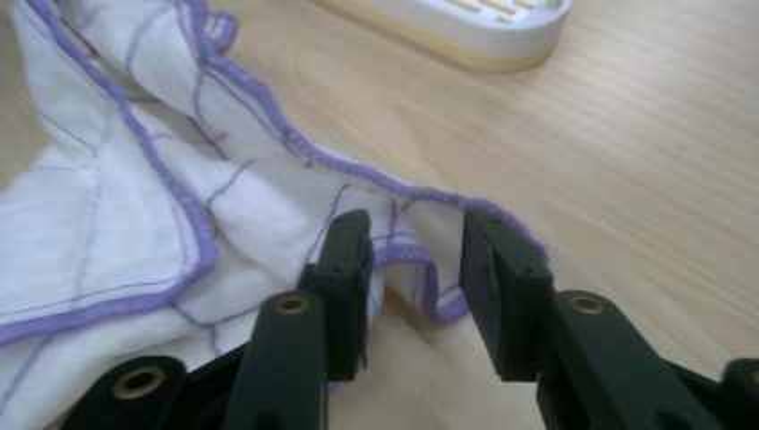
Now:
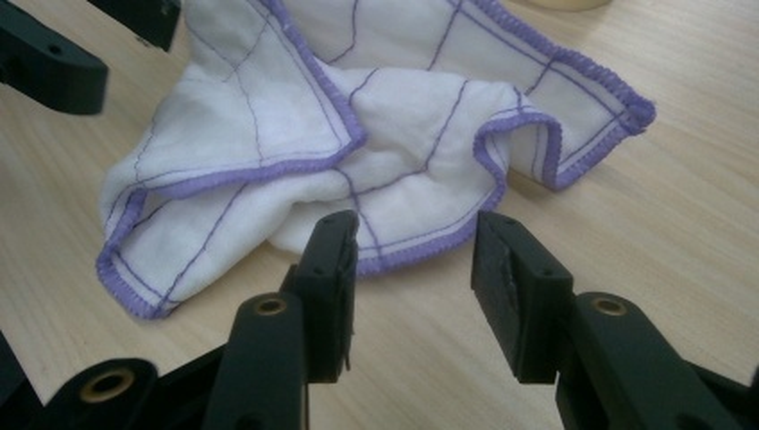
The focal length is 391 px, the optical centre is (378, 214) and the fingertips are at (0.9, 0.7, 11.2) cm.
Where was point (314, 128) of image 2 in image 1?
[161, 243]
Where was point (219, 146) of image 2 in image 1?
[26, 281]
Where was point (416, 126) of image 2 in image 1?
[281, 244]
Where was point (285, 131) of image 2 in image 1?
[124, 250]
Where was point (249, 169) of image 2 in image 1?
[54, 315]
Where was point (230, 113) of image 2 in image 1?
[56, 227]
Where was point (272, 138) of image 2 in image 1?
[105, 262]
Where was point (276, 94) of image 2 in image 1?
[128, 192]
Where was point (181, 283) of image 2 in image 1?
out of view
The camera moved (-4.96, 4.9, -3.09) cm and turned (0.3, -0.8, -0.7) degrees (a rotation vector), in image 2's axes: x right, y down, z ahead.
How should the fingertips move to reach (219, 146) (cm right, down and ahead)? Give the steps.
In image 1: (26, 281)
Lens distortion: small
Without the rotation = (26, 281) rotated by (-0.3, 0.8, 0.7) degrees = (35, 278)
Disparity in x = 35 - 219 = -184 px
Pixels from centre = 35 - 378 = -343 px
Depth = (focal length * move right - pixels from centre * move ahead) / disparity = (391 * (-4.96) - (-343) * (-3.09)) / (-184) = (-1939.36 - 1059.87) / (-184) = -2999.23 / (-184) = 16.3 cm
Right of the camera = (x - centre x) * depth / focal length = (219 - 378) * 16.3 / 391 = -6.6 cm
Down from the camera = (y - centre y) * depth / focal length = (146 - 214) * 16.3 / 391 = -2.8 cm
From the fingertips = (right, down, depth) - fingertips = (-6.6, -2.8, 16.3) - (0.9, 0.7, 11.2) = (-7.5, -3.5, 5.1) cm
Is that point where the fingertips would close? no
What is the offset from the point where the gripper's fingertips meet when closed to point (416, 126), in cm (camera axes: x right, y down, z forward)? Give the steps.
In image 1: (281, 244)
Lens distortion: small
Without the rotation = (281, 244) rotated by (-0.3, 0.8, 0.7) degrees = (286, 245)
Disparity in x = 286 - 416 = -130 px
Pixels from centre = 286 - 378 = -92 px
Depth = (focal length * move right - pixels from centre * move ahead) / disparity = (391 * (-4.96) - (-92) * (-3.09)) / (-130) = (-1939.36 - 284.28) / (-130) = -2223.64 / (-130) = 17.1 cm
Right of the camera = (x - centre x) * depth / focal length = (416 - 378) * 17.1 / 391 = 1.7 cm
Down from the camera = (y - centre y) * depth / focal length = (126 - 214) * 17.1 / 391 = -3.8 cm
From the fingertips = (right, down, depth) - fingertips = (1.7, -3.8, 17.1) - (0.9, 0.7, 11.2) = (0.8, -4.5, 5.9) cm
Is that point where the fingertips would close? no
